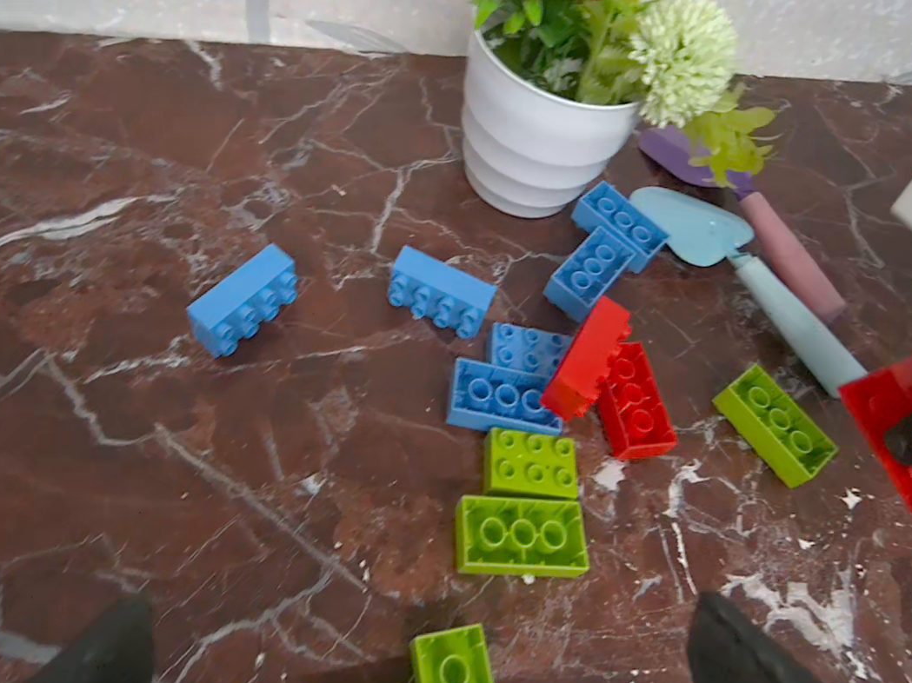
If this photo were flipped left-to-right, would the green brick at (756, 405) be to the left or right of the lime green lego at (443, 680)? Answer: left
Drawing a vertical divider line midway between the lime green lego at (443, 680) and the green brick at (756, 405), which side of it is the green brick at (756, 405) on, right or left? Answer: right
If detections are sorted by top-left-origin y in descending order, which comes first, the green brick at (756, 405) or the lime green lego at (443, 680)? Answer: the lime green lego
Sorting by position in the frame with the lowest in the image listed first, which of the green brick at (756, 405) or the lime green lego at (443, 680) comes first? Answer: the lime green lego
